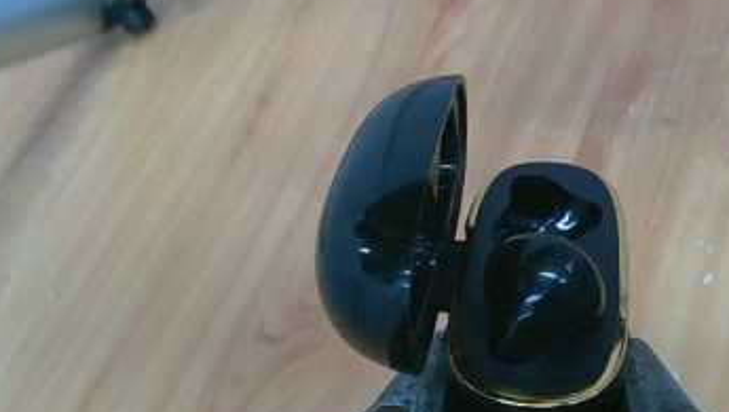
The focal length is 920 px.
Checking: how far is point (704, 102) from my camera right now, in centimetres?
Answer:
32.0 cm.
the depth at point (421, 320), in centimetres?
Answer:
10.5 cm.
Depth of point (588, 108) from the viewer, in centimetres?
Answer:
34.6 cm.
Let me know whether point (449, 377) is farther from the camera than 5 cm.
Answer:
Yes.
